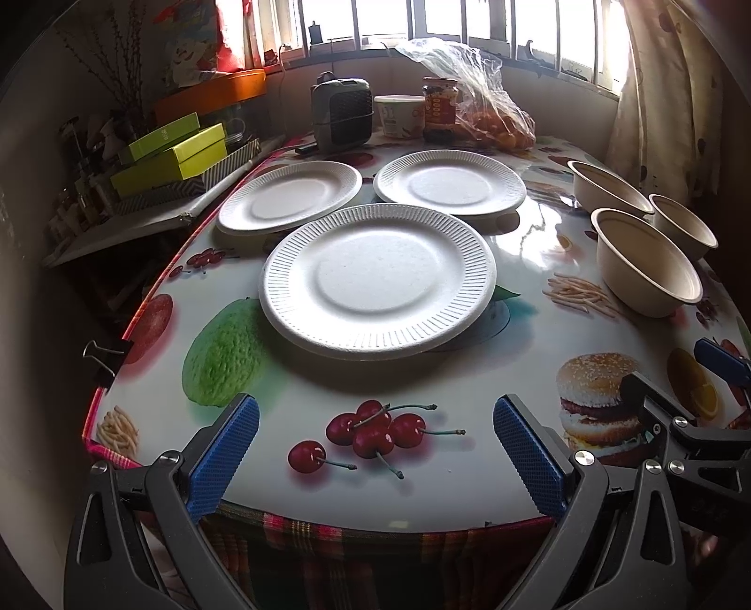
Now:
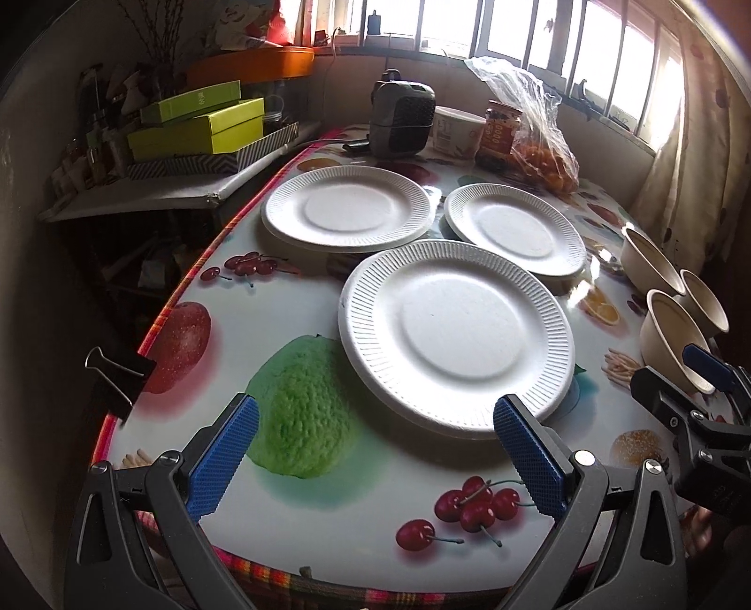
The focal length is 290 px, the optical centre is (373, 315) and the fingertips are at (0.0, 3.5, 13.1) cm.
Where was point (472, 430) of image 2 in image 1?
[366, 352]
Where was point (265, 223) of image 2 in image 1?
[218, 225]
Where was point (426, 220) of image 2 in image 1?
[350, 192]
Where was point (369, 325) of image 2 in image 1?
[284, 282]
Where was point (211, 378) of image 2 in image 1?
[170, 343]
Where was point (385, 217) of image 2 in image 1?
[318, 199]
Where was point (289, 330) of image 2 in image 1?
[227, 299]
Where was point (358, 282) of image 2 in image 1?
[279, 251]
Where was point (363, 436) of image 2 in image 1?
[269, 368]
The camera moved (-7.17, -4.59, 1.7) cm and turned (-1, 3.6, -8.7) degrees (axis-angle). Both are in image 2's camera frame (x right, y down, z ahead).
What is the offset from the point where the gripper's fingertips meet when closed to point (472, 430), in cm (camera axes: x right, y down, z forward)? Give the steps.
Match in image 1: (366, 352)
Lens distortion: too large to triangulate
Estimated depth: about 13.8 cm
Right of the camera: about 5.2 cm
Down from the camera: about 6.1 cm
From the fingertips = (right, down, depth) - fingertips = (5.2, 6.1, 13.8) - (0.0, 3.5, 13.1) = (5.2, 2.6, 0.7) cm
Between the fingers? no
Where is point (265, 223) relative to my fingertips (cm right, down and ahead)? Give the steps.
Match in image 1: (218, 225)
Lens distortion: too large to triangulate
Estimated depth: about 24.8 cm
Right of the camera: about -10.1 cm
Down from the camera: about -8.5 cm
From the fingertips = (right, down, depth) - fingertips = (-10.1, -8.5, 24.8) - (0.0, 3.5, 13.1) = (-10.1, -12.0, 11.7) cm
Between the fingers? no
